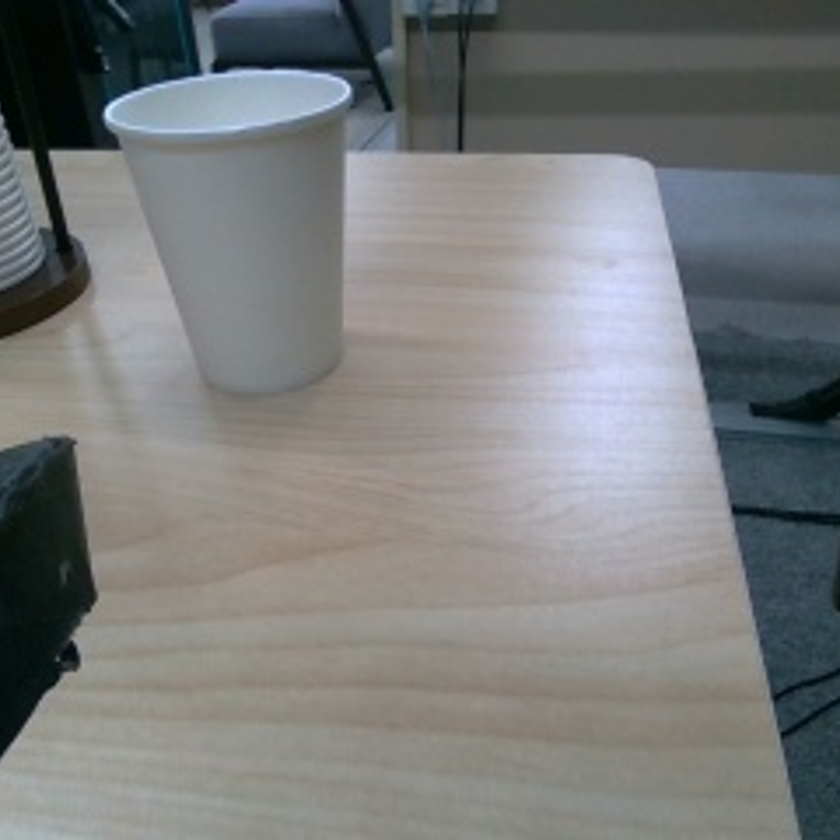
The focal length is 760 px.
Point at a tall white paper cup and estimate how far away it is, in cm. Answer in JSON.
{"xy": [232, 134], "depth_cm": 20.1}
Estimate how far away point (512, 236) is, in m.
0.36
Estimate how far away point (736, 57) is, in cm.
130.4
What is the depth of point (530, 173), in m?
0.44
